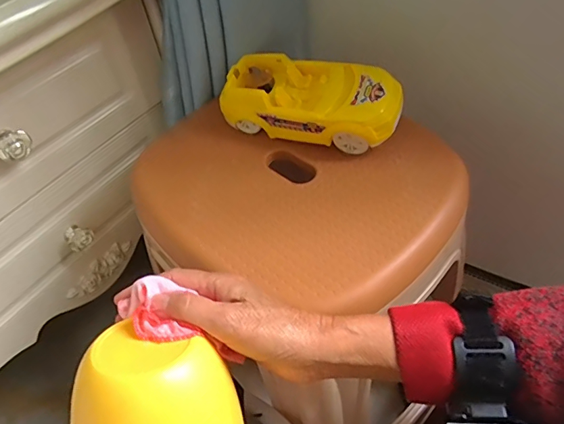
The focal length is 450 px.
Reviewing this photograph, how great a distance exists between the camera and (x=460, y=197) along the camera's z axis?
0.414 metres

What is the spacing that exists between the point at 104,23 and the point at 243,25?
0.490ft

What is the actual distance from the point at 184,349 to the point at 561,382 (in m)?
0.226

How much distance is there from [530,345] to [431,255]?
11.1cm

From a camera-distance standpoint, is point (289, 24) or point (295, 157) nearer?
point (295, 157)

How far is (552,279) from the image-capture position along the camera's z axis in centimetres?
66.1

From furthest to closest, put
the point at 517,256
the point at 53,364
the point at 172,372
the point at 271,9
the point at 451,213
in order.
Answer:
1. the point at 53,364
2. the point at 517,256
3. the point at 271,9
4. the point at 451,213
5. the point at 172,372

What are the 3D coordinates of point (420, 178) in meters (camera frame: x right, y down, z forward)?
(0.132, -0.032, 0.432)

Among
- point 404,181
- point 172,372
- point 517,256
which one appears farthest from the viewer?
point 517,256

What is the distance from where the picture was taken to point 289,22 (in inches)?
22.91

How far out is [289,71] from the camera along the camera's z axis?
48.5 cm

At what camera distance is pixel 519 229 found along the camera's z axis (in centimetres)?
59.6

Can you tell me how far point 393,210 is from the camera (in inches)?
16.31

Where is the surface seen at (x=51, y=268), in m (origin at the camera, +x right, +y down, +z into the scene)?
(-0.287, 0.070, 0.566)

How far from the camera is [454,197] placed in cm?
40.8

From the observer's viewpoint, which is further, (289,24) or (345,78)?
(289,24)

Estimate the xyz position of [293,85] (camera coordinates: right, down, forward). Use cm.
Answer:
(1.2, -13.4, 48.5)

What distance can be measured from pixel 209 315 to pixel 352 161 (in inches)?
9.70

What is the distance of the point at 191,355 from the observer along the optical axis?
27.5 centimetres

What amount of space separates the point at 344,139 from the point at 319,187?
55mm

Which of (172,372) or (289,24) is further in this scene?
(289,24)

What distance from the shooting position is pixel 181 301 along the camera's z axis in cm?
28.4

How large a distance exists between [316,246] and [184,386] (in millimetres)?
172
